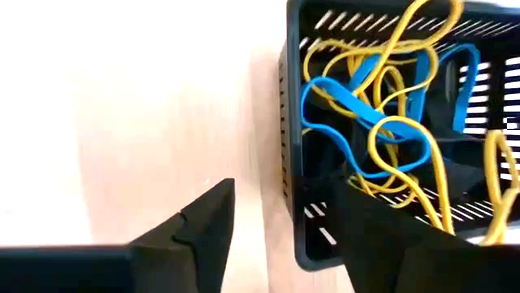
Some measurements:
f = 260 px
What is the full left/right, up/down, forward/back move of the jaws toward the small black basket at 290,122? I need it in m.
right 0.001 m; up 0.029 m; forward 0.001 m

